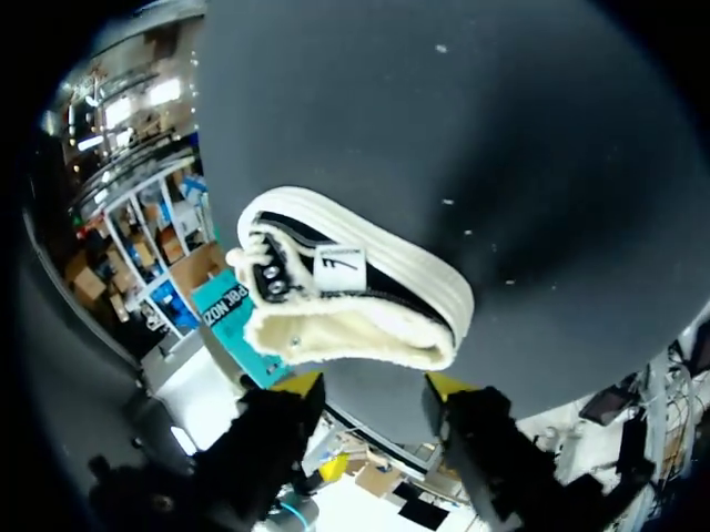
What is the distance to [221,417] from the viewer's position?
2.506 m

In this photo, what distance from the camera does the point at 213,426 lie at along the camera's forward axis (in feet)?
7.843

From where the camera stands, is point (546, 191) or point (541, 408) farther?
point (541, 408)

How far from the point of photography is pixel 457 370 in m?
0.222

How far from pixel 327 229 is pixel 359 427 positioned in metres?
1.369

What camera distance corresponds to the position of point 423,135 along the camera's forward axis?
114mm

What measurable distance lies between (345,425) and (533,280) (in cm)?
140.0

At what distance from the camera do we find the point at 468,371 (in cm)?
21.3

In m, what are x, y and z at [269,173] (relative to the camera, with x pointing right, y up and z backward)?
(-0.114, 0.123, -0.221)

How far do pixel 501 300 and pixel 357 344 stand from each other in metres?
0.118

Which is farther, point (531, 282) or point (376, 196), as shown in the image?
point (376, 196)

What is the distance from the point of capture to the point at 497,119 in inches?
3.29

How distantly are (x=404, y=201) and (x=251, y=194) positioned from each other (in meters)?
0.232

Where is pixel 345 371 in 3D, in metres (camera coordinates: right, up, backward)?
(-0.050, -0.175, -0.437)

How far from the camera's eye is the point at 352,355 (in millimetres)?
185

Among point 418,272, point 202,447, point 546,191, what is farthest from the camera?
point 202,447

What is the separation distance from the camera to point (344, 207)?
7.40 inches

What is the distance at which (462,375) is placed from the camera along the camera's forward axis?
22.2 cm

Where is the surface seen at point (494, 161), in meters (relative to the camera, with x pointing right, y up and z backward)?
(0.067, 0.066, -0.100)

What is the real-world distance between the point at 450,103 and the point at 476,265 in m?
0.104

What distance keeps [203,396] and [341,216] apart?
13.084ft

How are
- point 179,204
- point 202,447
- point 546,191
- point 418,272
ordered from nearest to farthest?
1. point 546,191
2. point 418,272
3. point 179,204
4. point 202,447
